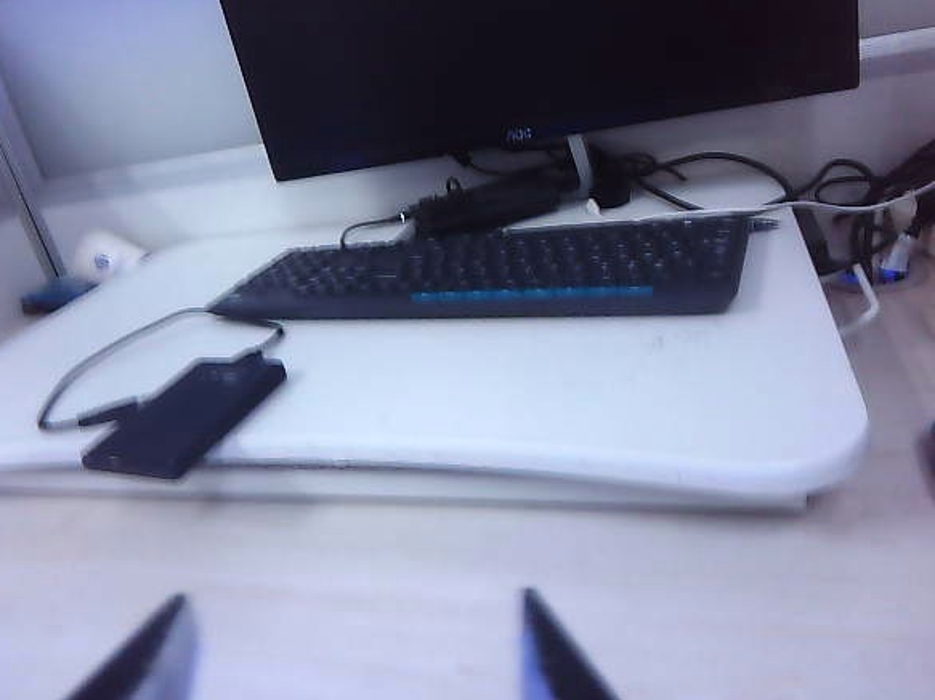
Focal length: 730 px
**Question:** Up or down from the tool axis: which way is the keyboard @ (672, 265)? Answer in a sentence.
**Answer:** Shift down.

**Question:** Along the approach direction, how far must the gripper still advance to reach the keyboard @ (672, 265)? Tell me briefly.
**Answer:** 38.4 centimetres forward.

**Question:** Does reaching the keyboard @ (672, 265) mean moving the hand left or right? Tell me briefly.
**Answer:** Right, no doubt.

